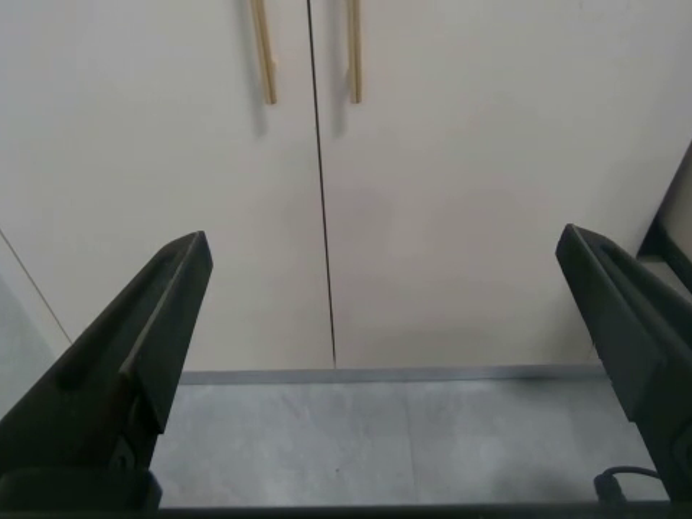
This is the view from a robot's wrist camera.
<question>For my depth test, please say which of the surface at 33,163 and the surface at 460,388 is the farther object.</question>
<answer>The surface at 460,388.</answer>
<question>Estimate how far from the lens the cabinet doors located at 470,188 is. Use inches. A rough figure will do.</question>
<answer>Approximately 20 inches.</answer>
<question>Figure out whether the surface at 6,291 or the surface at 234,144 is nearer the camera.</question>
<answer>The surface at 234,144.</answer>
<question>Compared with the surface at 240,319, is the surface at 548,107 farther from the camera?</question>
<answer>No.</answer>
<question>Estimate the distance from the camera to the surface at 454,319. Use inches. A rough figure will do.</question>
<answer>Approximately 26 inches.</answer>
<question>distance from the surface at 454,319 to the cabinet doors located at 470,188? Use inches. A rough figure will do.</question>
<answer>Approximately 8 inches.</answer>
